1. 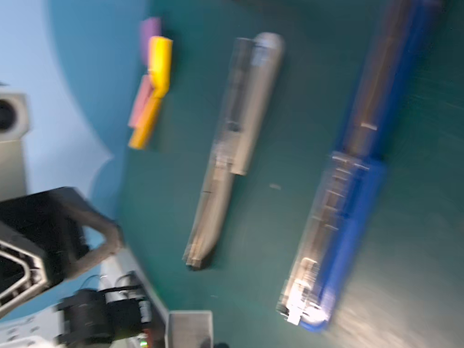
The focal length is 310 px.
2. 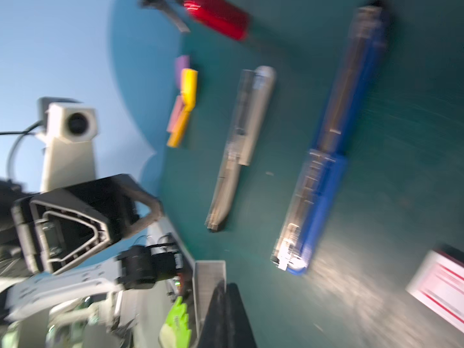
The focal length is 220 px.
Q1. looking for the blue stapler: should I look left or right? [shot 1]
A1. Right.

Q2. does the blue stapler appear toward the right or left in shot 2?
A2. Right.

